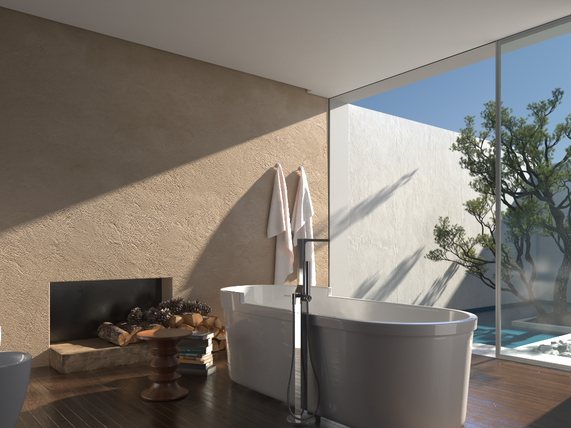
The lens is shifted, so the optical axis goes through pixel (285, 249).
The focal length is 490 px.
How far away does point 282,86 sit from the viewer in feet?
19.6

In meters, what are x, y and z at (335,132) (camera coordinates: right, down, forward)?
(0.67, -1.54, 6.51)

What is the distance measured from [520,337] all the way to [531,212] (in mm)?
1146

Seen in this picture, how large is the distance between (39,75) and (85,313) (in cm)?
219

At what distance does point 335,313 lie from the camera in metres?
3.95

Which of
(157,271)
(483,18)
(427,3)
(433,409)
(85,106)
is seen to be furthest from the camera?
(157,271)

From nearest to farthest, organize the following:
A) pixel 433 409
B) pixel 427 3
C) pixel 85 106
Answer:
pixel 433 409, pixel 427 3, pixel 85 106

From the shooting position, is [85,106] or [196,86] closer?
[85,106]

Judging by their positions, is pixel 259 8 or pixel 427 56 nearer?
pixel 259 8

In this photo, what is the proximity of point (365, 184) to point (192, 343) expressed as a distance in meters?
3.81

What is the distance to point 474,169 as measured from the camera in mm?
6817

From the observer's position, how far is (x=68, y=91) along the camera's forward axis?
4.43 m

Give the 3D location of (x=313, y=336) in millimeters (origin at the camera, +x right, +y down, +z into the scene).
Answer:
(167, 515, 2932)

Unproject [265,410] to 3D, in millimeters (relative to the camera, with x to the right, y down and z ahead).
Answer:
(-129, 1020, 3130)

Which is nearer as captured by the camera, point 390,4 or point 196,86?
point 390,4

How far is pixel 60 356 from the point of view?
4.07 m

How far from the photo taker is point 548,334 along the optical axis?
4.30m

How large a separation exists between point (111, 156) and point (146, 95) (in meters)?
0.74

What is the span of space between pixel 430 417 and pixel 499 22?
3.49m

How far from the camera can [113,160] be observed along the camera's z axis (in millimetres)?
4679

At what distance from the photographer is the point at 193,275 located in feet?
17.1

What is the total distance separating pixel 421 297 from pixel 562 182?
372 centimetres

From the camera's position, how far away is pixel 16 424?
287 cm
